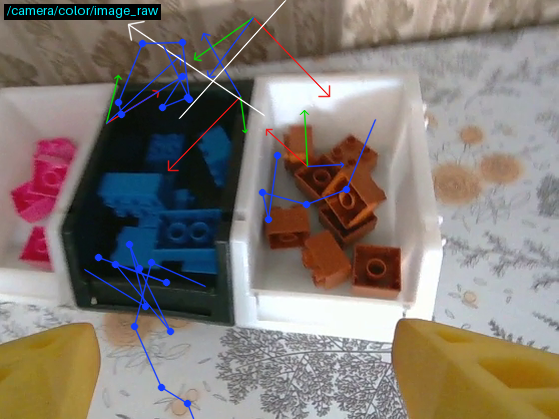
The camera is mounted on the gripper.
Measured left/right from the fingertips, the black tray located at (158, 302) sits six centimetres to the left.
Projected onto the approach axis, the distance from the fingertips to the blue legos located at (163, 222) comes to eighteen centimetres.
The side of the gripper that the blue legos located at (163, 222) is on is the left.
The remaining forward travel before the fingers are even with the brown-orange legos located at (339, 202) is nineteen centimetres.
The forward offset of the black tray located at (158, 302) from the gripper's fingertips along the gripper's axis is fifteen centimetres.
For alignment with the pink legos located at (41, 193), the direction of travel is left.
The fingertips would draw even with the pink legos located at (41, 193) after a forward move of twenty-four centimetres.
